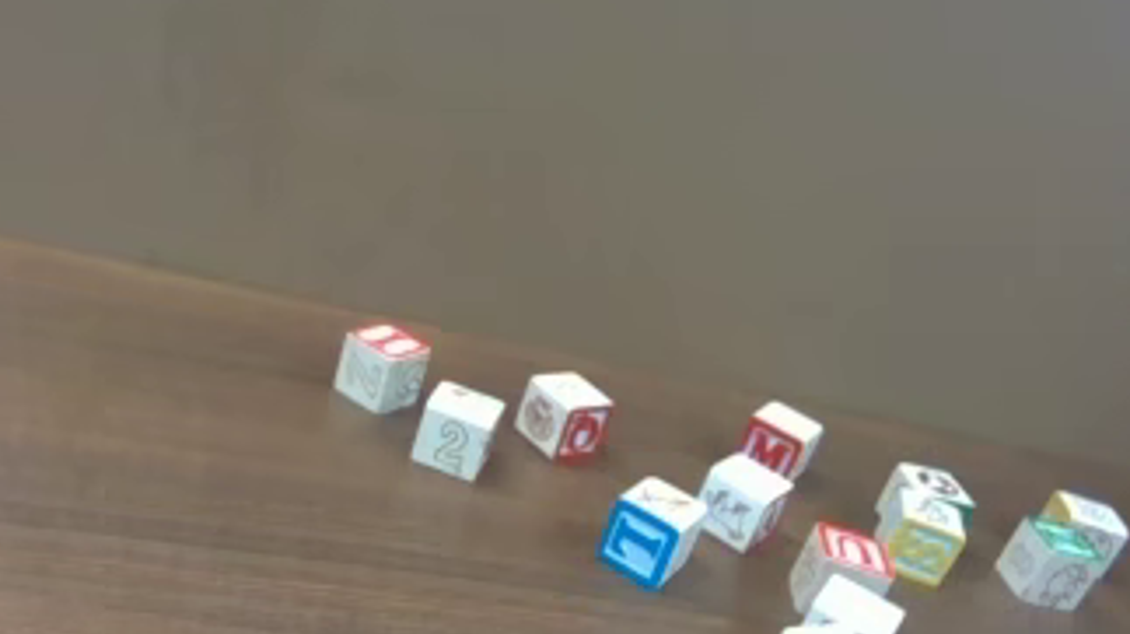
Prompt: What would you say the width of the top cube at (383, 355) is? (in cm)
Response: about 3.9 centimeters

